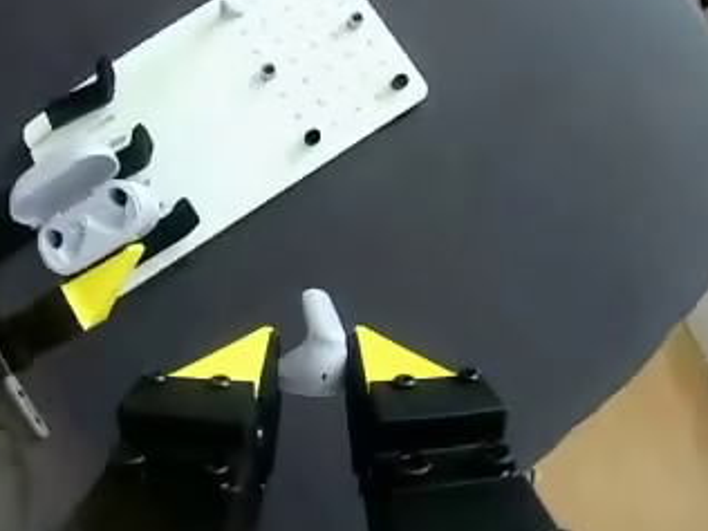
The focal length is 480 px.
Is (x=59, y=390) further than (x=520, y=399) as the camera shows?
No

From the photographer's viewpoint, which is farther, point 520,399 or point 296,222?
point 520,399

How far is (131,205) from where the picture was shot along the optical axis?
0.160 m

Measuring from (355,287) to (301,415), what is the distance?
11.2cm

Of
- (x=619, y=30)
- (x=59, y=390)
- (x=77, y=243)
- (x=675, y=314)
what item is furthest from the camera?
(x=675, y=314)

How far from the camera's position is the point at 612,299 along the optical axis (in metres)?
0.395

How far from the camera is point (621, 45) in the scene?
1.238 ft

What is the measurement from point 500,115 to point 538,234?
0.342 ft

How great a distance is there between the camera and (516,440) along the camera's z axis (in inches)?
15.48

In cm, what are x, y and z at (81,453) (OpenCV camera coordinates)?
(-22.8, 17.8, 34.3)

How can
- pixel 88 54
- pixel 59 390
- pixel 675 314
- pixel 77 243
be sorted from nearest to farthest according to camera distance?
1. pixel 77 243
2. pixel 88 54
3. pixel 59 390
4. pixel 675 314

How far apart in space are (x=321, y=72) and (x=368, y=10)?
6.7 centimetres

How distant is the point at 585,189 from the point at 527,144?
71 millimetres

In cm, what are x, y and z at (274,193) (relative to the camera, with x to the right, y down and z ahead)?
(-5.8, -5.2, 33.9)

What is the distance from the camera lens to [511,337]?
382mm

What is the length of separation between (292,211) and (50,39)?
0.257 m

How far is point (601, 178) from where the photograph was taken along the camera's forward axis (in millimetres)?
383

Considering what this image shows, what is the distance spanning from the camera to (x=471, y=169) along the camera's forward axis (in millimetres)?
364

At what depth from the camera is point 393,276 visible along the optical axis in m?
0.363

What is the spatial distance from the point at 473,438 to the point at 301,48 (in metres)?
0.324

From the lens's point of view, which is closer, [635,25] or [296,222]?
[296,222]

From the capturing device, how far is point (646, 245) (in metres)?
0.396

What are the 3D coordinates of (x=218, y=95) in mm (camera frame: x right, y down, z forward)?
(-101, -125, 326)
